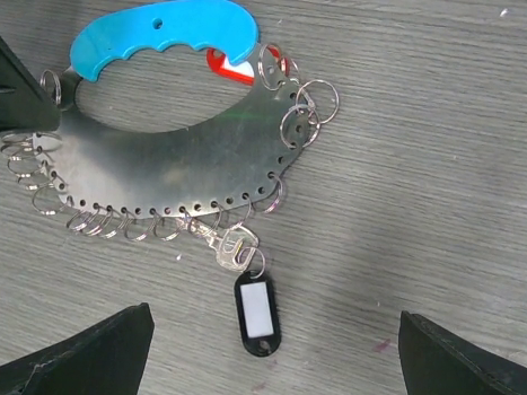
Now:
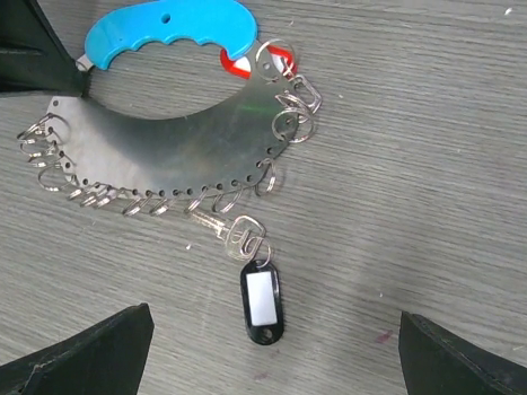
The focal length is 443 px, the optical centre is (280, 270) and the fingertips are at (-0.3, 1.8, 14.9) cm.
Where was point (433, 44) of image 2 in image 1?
[428, 46]
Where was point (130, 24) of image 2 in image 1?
[119, 31]
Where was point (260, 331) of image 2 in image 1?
[256, 342]
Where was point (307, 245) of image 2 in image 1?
[302, 254]
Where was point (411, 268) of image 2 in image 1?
[408, 276]
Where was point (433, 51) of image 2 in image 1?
[428, 53]
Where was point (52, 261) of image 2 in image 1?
[34, 273]
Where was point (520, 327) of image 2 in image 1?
[517, 334]
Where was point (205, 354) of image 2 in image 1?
[201, 367]
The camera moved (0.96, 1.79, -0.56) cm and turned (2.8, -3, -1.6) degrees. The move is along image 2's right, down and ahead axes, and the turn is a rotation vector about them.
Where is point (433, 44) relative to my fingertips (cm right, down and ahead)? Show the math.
Same point in image 1: (428, 46)
Lens distortion: small
With the camera's turn undone = (428, 46) rotated by (-2.8, 3, 1.6) degrees = (456, 73)
Parallax in y = 73 - 44 = 29 px
Pixels from centre = 73 - 270 = -197 px
Depth = (focal length * move down - pixels from centre * move ahead) / parallax = (443 * 1.79 - (-197) * (-0.56)) / 29 = (792.97 - 110.32) / 29 = 682.65 / 29 = 23.5 cm
Right of the camera: about 8.3 cm
Down from the camera: about -12.1 cm
From the fingertips = (right, down, depth) - fingertips = (8.3, -12.1, 23.5) - (-0.3, 1.8, 14.9) = (8.6, -13.9, 8.6) cm
Between the fingers? no
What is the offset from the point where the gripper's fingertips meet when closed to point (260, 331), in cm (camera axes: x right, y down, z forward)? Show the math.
Same point in image 1: (256, 342)
Lens distortion: small
With the camera's turn undone = (256, 342) rotated by (-2.8, 3, 1.6) degrees = (277, 364)
Parallax in y = 364 - 331 = 33 px
Pixels from centre = 364 - 270 = 94 px
Depth = (focal length * move down - pixels from centre * move ahead) / parallax = (443 * 1.79 - 94 * (-0.56)) / 33 = (792.97 - (-52.64)) / 33 = 845.61 / 33 = 25.6 cm
Right of the camera = (x - centre x) * depth / focal length = (260 - 280) * 25.6 / 443 = -1.2 cm
Down from the camera = (y - centre y) * depth / focal length = (331 - 270) * 25.6 / 443 = 3.5 cm
From the fingertips = (right, down, depth) - fingertips = (-1.2, 3.5, 25.6) - (-0.3, 1.8, 14.9) = (-0.9, 1.7, 10.7) cm
Between the fingers? no
